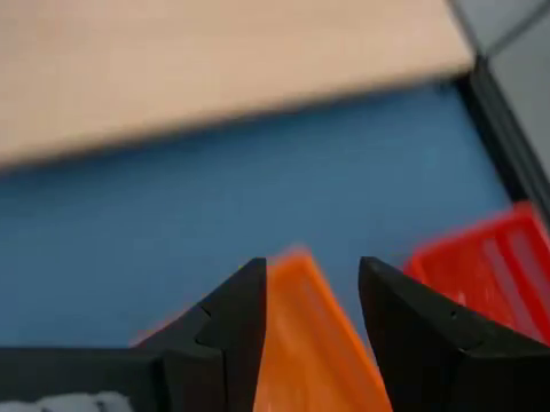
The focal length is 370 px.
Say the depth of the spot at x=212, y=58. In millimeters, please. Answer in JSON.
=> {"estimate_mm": 252}
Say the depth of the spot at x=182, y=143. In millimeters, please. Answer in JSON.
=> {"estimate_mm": 270}
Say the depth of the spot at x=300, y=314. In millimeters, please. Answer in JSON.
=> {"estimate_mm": 259}
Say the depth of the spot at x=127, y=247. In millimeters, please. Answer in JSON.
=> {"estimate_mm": 240}
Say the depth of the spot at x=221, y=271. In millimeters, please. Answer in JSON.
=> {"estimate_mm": 252}
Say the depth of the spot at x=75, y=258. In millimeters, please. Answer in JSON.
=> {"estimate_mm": 231}
